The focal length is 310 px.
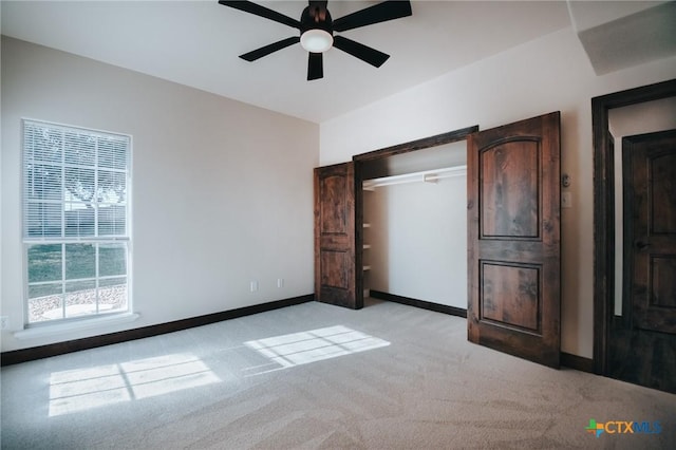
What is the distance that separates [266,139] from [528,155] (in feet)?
10.9

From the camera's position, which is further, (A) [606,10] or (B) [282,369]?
(B) [282,369]

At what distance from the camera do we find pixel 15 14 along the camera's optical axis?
2461 millimetres

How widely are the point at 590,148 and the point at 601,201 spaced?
0.45 meters

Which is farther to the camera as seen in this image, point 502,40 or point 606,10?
point 502,40

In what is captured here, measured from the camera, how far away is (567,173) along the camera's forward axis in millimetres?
2664

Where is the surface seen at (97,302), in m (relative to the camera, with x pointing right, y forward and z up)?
(-2.51, 3.22, -0.81)

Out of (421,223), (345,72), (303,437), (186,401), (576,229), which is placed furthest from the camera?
(421,223)

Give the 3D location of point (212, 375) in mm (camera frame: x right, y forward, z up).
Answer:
(-1027, 2523, -1235)

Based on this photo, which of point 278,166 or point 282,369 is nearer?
point 282,369

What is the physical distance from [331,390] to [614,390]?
81.3 inches

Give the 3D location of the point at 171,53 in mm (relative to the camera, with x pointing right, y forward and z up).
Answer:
(-1638, 3027, 1690)

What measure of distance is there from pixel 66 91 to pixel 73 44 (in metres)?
0.44

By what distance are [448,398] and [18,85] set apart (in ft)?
14.6

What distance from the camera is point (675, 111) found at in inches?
133

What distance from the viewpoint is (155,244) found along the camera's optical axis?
11.5ft

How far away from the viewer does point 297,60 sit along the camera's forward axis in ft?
10.4

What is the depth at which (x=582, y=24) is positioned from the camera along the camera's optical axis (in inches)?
74.9

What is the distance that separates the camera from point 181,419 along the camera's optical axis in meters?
1.94

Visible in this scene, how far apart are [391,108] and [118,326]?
4111 millimetres

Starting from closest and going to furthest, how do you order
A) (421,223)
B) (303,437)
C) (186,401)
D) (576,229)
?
(303,437)
(186,401)
(576,229)
(421,223)

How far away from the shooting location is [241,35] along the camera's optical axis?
8.95ft

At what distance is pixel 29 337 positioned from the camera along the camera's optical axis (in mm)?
2781
